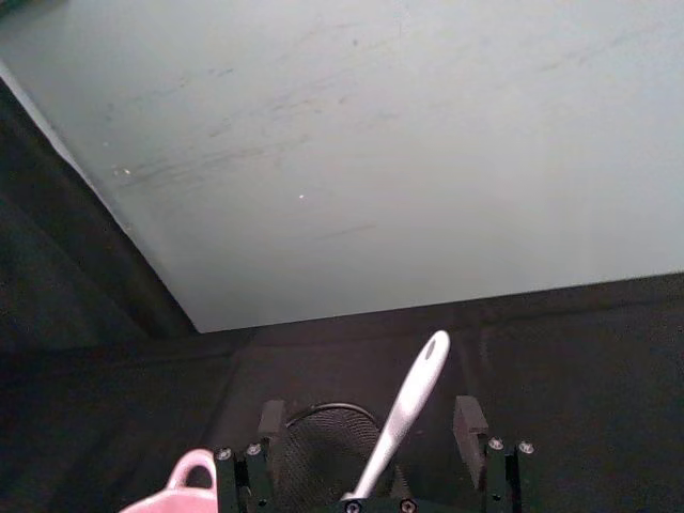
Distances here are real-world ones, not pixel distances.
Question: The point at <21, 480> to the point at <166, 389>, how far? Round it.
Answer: 0.18 m

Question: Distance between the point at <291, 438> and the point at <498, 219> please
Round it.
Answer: 0.58 m

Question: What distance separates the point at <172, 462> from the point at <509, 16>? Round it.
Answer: 0.67 m

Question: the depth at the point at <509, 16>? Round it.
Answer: 0.55 m

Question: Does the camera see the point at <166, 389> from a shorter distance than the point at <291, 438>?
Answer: no

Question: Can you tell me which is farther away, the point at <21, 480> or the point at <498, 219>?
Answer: the point at <498, 219>

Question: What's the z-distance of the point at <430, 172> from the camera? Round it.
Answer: 0.70 m

